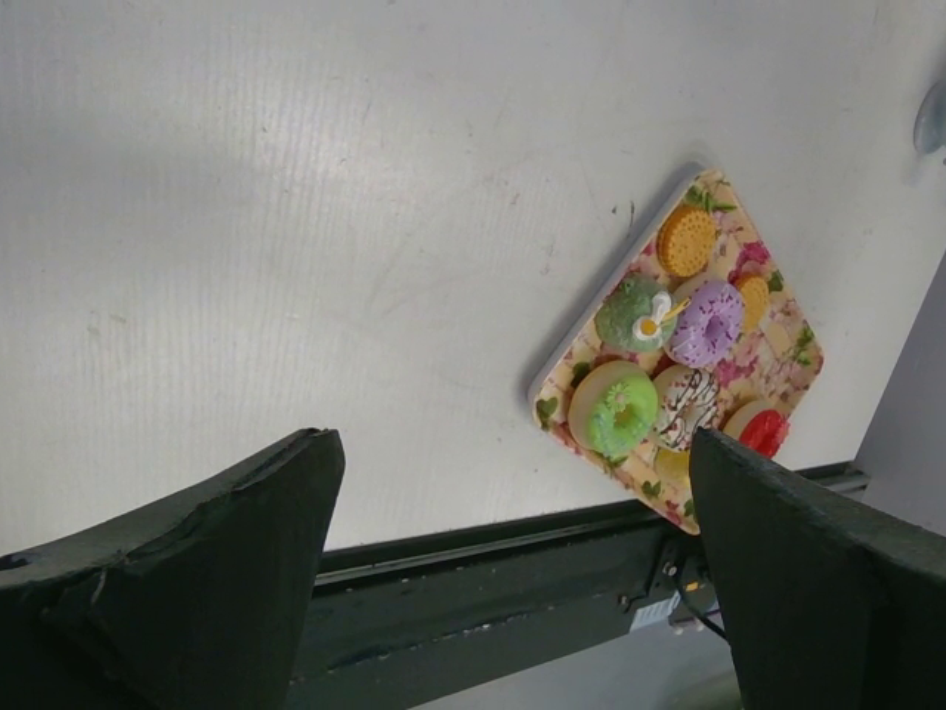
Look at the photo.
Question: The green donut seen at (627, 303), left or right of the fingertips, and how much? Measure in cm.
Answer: right 7.3 centimetres

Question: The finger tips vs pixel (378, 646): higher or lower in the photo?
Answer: higher

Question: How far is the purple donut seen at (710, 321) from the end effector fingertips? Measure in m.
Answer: 0.343 metres

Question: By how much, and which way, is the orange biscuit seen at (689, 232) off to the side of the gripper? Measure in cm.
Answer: right 11.9 centimetres

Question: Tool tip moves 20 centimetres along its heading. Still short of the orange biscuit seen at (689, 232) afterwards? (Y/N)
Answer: Y

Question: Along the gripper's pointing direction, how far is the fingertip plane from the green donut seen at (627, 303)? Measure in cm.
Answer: 22.1 centimetres

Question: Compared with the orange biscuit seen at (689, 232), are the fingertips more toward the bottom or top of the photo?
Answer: bottom

